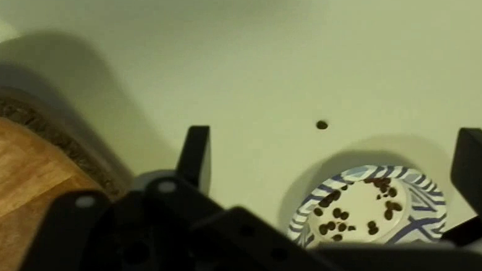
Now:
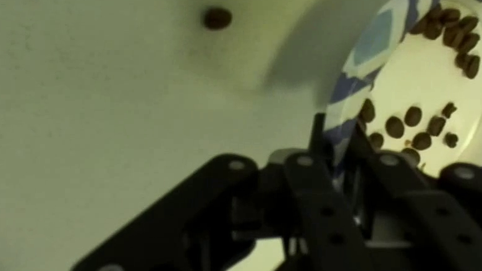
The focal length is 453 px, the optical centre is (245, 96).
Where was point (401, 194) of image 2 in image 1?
on the gripper
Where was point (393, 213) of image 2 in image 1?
on the gripper
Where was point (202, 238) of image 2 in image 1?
on the gripper
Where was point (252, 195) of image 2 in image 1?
on the gripper
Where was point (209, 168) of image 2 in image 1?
on the gripper
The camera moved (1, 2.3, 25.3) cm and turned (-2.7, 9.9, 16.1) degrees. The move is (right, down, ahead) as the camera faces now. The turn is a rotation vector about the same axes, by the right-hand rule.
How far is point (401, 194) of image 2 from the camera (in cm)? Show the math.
In image 1: it moves with the camera, so can't triangulate
Depth ≈ 10.6 cm
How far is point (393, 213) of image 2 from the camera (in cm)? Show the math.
In image 1: it moves with the camera, so can't triangulate
Depth ≈ 10.7 cm
